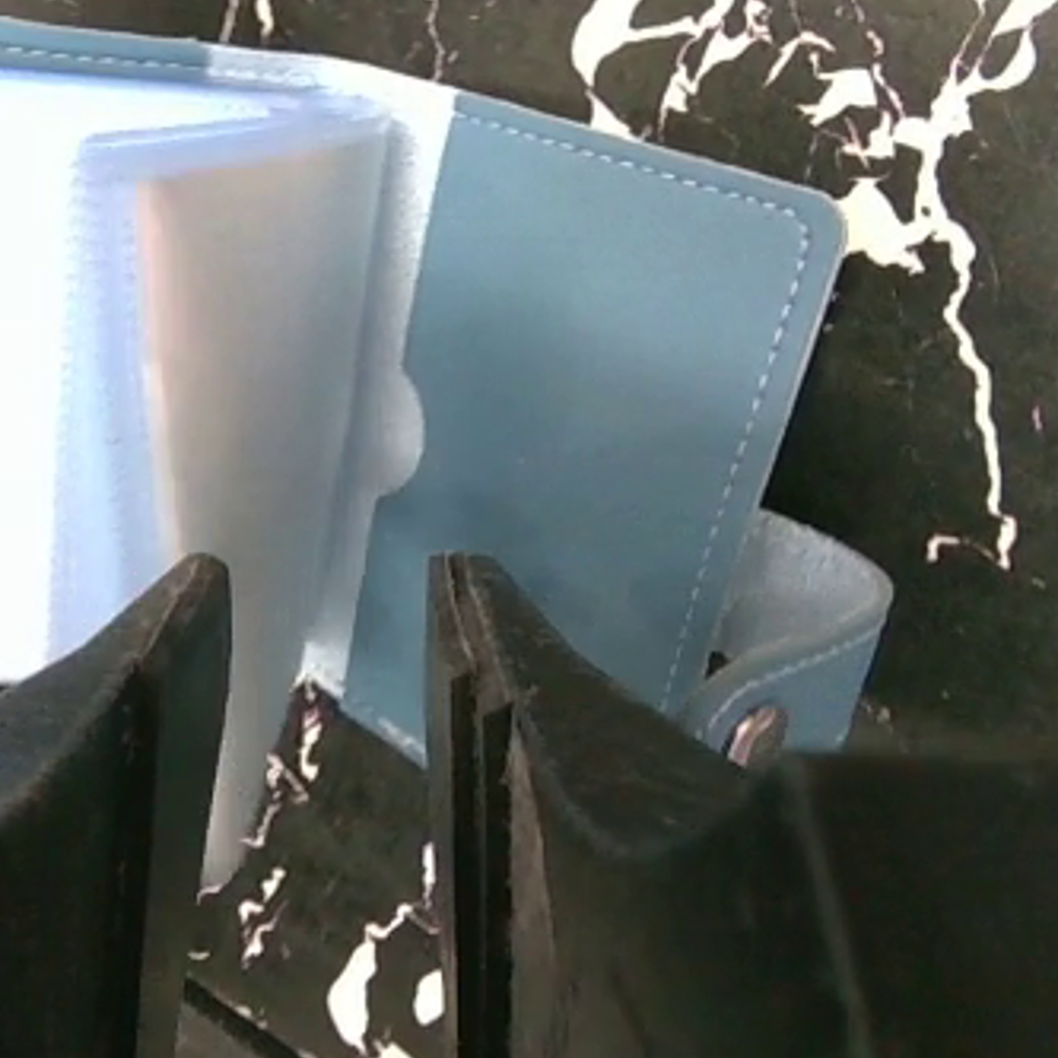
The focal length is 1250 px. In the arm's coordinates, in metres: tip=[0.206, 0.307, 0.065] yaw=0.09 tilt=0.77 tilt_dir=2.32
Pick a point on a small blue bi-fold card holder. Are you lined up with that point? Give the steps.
Small blue bi-fold card holder: pixel (106, 309)
Where the gripper would land if lowered straight down: (464, 486)
Offset right in the image ≈ -0.026 m
Offset up in the image ≈ 0.029 m
Image right, in the arm's axes = (cos(yaw), sin(yaw)) = (cos(0.09), sin(0.09)) = (0.996, 0.090)
Image up, in the arm's axes = (-sin(yaw), cos(yaw)) = (-0.090, 0.996)
Move = offset right · image right + offset up · image up = -0.026 · (0.996, 0.090) + 0.029 · (-0.090, 0.996) = (-0.029, 0.027) m
Goal = tip + move = (0.206, 0.307) + (-0.029, 0.027) = (0.177, 0.334) m
Length of the move = √((-0.029)² + 0.027²) = 0.040 m
Lined up (within 0.02 m)? 0.040 ≥ 0.02, so no
